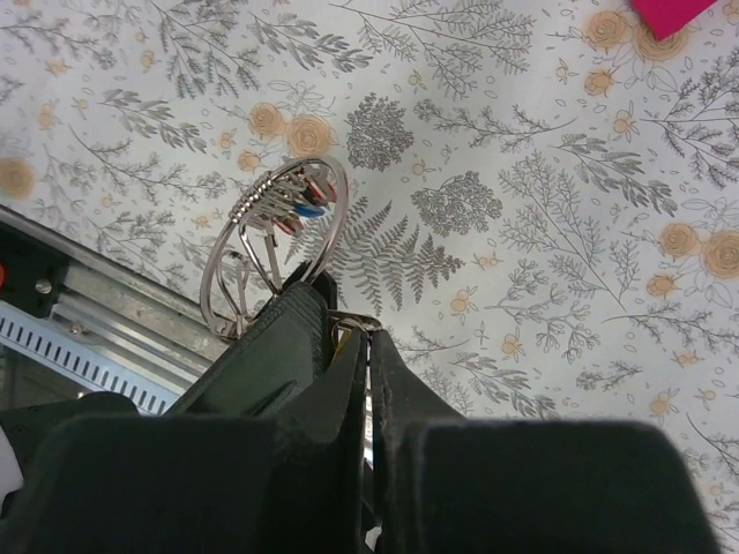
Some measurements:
camera to the spot at <260, 328> distance pls 15.0 cm.
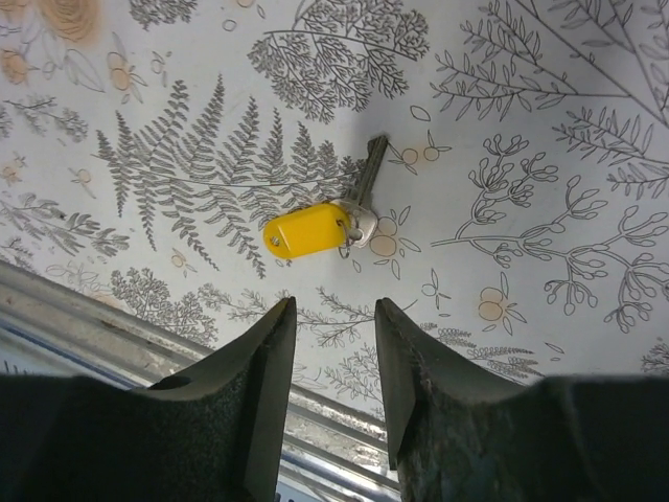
camera to the spot at <539, 318> distance pls 18.2 cm.
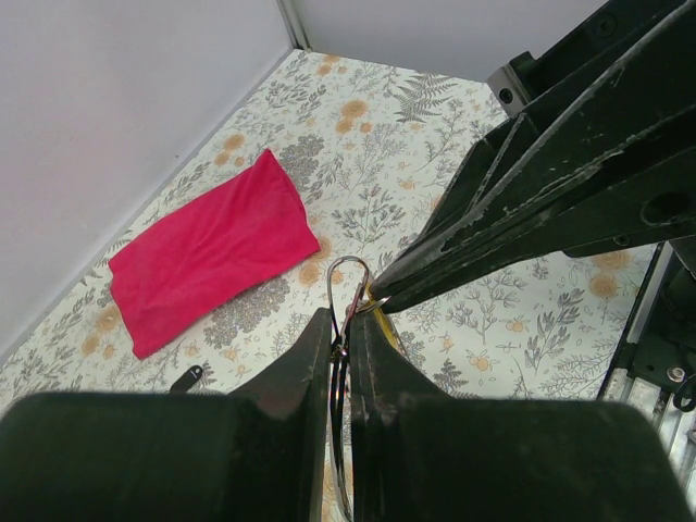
camera to the spot at <72, 24> distance pls 56.1 cm.
